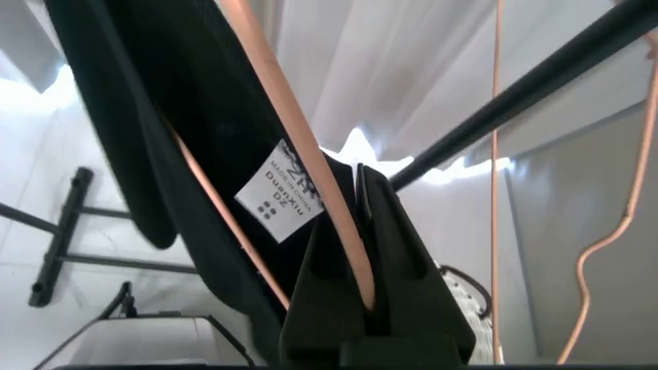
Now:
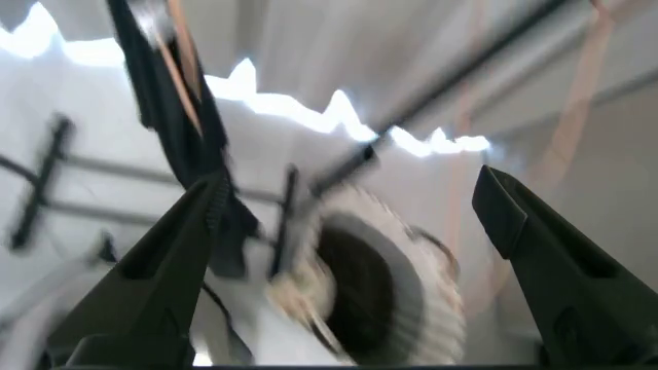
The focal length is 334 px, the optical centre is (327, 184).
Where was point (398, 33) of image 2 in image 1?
[411, 65]
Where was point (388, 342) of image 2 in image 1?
out of view
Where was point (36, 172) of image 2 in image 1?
[57, 223]
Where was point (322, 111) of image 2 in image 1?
[338, 150]
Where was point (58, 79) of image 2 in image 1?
[81, 133]
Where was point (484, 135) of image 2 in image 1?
[508, 156]
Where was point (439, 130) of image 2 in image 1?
[461, 158]
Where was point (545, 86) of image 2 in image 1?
[568, 105]
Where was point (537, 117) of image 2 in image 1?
[561, 136]
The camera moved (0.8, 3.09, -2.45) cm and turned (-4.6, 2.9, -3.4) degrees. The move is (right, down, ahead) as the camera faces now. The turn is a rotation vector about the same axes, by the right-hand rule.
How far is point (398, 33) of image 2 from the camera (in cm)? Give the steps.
Match in image 1: (411, 65)
Lens distortion: small
Without the rotation = (411, 65) rotated by (4.6, -2.9, 3.4) degrees = (403, 40)
Parallax in y = 40 - 33 = 7 px, too small to triangulate
Estimated depth ≈ 87.8 cm
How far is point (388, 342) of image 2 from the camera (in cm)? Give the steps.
Match in image 1: out of view, so can't triangulate
Estimated depth ≈ 99.2 cm
